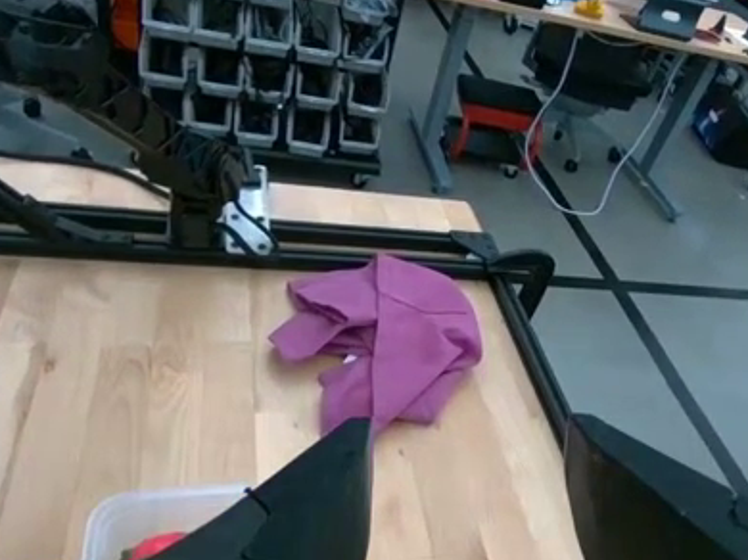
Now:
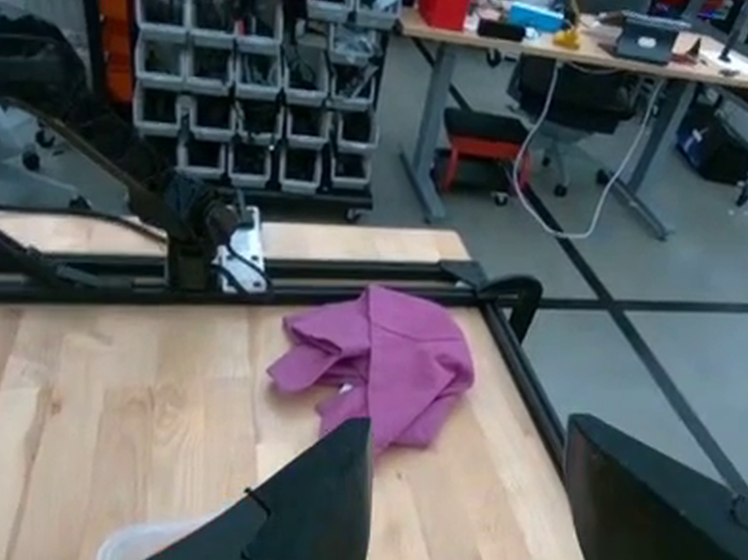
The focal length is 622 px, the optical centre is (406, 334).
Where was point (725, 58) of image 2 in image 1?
out of view
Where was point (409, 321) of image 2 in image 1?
[417, 292]
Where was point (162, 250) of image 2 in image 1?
[164, 205]
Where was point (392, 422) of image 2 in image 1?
[396, 396]
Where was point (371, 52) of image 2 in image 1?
[386, 11]
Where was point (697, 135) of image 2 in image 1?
[713, 116]
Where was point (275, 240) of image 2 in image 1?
[281, 202]
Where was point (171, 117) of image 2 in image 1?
[178, 70]
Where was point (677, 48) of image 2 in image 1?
[702, 24]
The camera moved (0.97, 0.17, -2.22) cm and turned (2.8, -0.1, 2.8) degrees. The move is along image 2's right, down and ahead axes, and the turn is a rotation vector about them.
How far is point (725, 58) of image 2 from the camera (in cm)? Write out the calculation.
In image 1: out of view, so can't triangulate
Depth by eye ≈ 281.6 cm
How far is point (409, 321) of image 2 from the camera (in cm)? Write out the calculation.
In image 1: (417, 292)
Lens distortion: small
Without the rotation = (417, 292) rotated by (-2.8, 0.1, -2.8) degrees = (417, 322)
Disparity in x = 417 - 409 = 8 px, too small to triangulate
Depth by eye ≈ 72.6 cm
